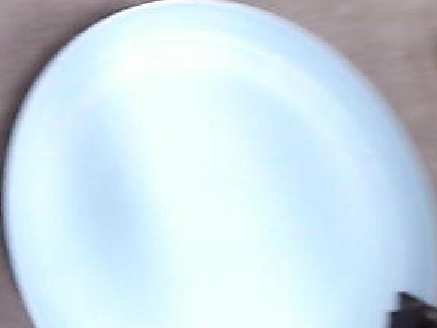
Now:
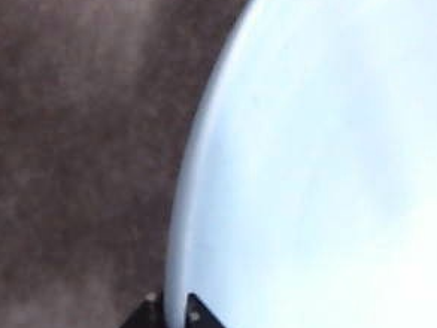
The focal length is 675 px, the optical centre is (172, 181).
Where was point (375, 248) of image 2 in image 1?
[191, 213]
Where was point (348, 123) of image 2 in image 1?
[175, 148]
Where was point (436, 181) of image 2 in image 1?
[224, 184]
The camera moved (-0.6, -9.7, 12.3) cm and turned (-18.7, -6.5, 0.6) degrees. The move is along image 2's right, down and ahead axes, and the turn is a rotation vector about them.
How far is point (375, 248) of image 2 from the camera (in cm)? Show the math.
Match in image 1: (191, 213)
Lens distortion: small
Corrected for the turn = (191, 213) rotated by (18.7, 6.5, -0.6) degrees = (270, -14)
Parallax in y = -14 - 248 = -262 px
Pixels from centre = -14 - 181 = -195 px
Depth = (focal length * move down - pixels from centre * move ahead) / parallax = (675 * (-9.7) - (-195) * 12.3) / (-262) = (-6547.5 - (-2398.5)) / (-262) = -4149 / (-262) = 15.8 cm
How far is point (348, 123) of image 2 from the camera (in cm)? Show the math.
Match in image 1: (175, 148)
Lens distortion: small
Corrected for the turn = (175, 148) rotated by (18.7, 6.5, -0.6) degrees = (254, -87)
Parallax in y = -87 - 123 = -210 px
Pixels from centre = -87 - 181 = -268 px
Depth = (focal length * move down - pixels from centre * move ahead) / parallax = (675 * (-9.7) - (-268) * 12.3) / (-210) = (-6547.5 - (-3296.4)) / (-210) = -3251.1 / (-210) = 15.5 cm
